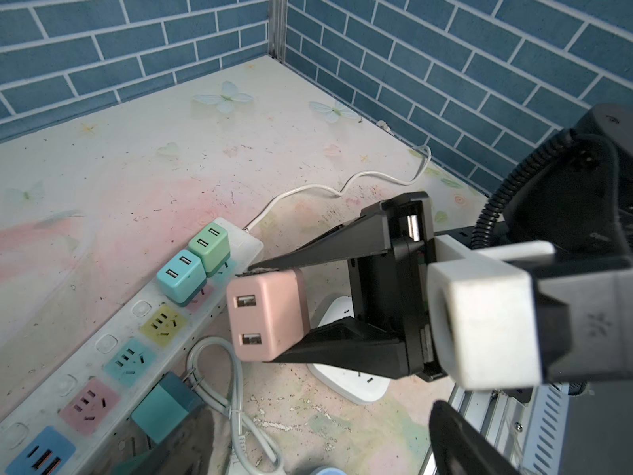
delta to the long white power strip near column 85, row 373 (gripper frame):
222 mm left, then 117 mm down, then 124 mm forward
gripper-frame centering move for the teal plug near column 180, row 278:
137 mm left, then 49 mm down
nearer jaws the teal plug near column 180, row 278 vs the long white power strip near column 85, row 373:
the teal plug
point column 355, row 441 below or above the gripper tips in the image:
below
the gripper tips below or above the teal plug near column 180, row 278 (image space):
below
